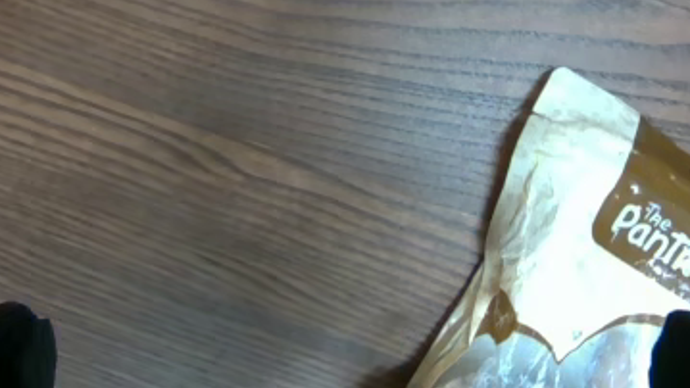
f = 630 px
How far does the arm still need to advance before the fingertips are even with the brown-and-cream pouch? Answer: about 0.14 m
Which way to the brown-and-cream pouch from the tool tip, left or right? Answer: right
